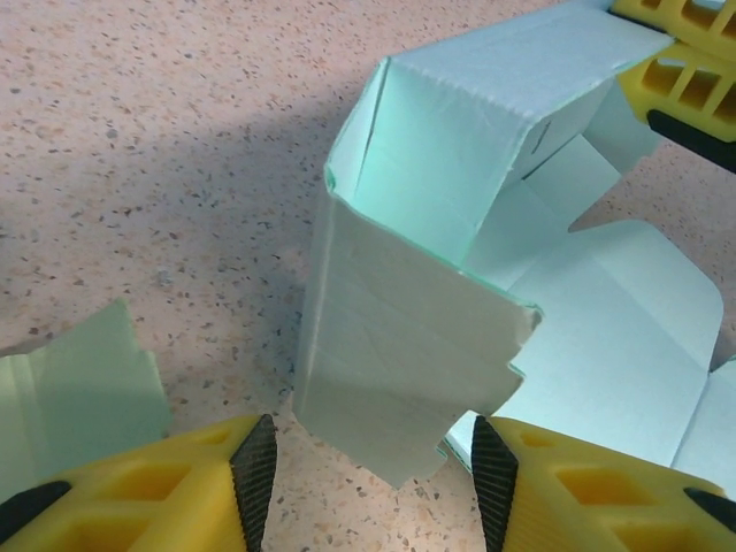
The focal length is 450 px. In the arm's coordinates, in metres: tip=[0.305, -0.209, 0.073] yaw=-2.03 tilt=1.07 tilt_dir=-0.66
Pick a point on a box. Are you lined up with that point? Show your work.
Box: pixel (403, 334)
Spot straight below the gripper: (306, 480)
Error right in the image: about 0.000 m
Error up in the image: about 0.017 m
Image right, in the arm's axes = (cos(yaw), sin(yaw)) = (cos(-2.03), sin(-2.03)) = (-0.443, -0.896)
Image up, in the arm's axes = (-sin(yaw), cos(yaw)) = (0.896, -0.443)
Move = error right * image right + error up * image up = 0.000 * (-0.443, -0.896) + 0.017 * (0.896, -0.443) = (0.015, -0.008) m
New position = tip + move = (0.305, -0.209) + (0.015, -0.008) = (0.320, -0.217) m
Distance to move = sqrt(0.015^2 + (-0.008)^2) = 0.017 m
Lined up (within 0.02 m)? 0.017 < 0.02, so yes
